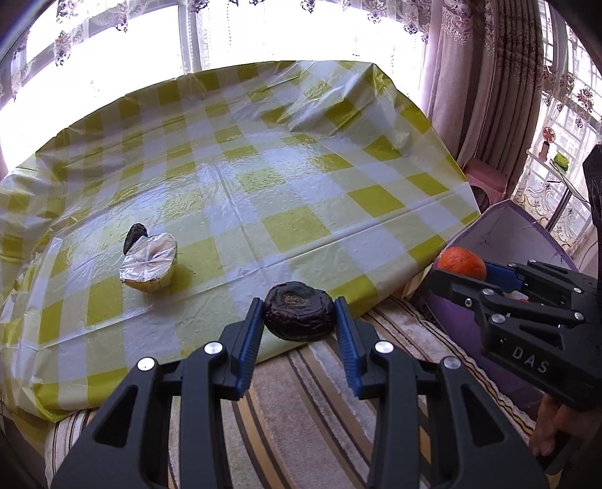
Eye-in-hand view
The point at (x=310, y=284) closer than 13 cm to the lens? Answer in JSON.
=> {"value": false}
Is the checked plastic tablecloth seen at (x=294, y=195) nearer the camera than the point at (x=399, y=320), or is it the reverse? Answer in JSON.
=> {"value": "point at (x=399, y=320)"}
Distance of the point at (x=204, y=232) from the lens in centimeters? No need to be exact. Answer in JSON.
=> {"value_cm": 24}
